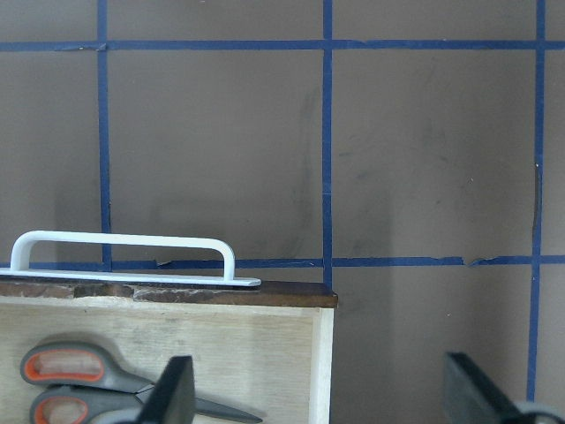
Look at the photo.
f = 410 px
The forward distance from the fingertips along the tool axis to the scissor handle located at (57,362) is 0.167 metres.
The TCP, moving up or down in the tool frame to center on the scissor handle located at (57,362), needs to go 0.080 metres down.
In the photo, the scissor handle located at (57,362) is found to the left of the gripper.
